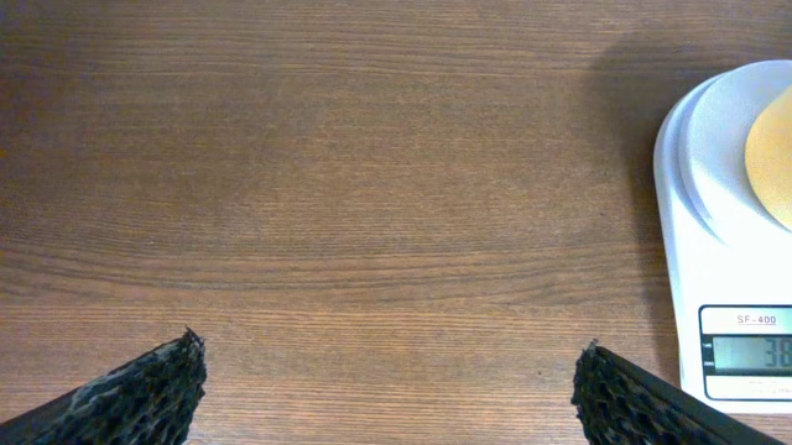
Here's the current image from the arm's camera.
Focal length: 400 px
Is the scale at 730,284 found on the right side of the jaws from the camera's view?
Yes.
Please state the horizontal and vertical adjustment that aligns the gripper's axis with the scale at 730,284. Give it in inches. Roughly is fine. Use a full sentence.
It's 8 inches right and 3 inches down in the gripper's frame.
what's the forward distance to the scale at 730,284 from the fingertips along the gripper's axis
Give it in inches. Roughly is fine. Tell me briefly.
About 5 inches.
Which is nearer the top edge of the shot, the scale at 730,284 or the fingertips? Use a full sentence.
The scale at 730,284 is nearer the top of the shot than the fingertips.
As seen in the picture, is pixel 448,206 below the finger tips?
No.
